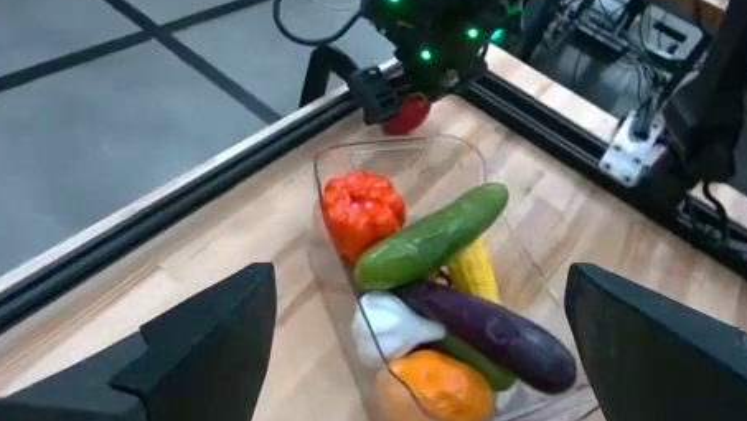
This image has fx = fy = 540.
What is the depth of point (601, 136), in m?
0.782
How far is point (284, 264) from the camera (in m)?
0.495
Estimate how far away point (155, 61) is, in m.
1.970
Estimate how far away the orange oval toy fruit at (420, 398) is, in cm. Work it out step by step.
Real size ≈ 7.8 cm
Opposite edges: (383, 414), (480, 375)
Size in pixels = √((480 - 383)² + (414 - 375)²) = 105 px
Depth = focal length · real size / size in pixels = 540 · 7.8 / 105 = 40.1 cm
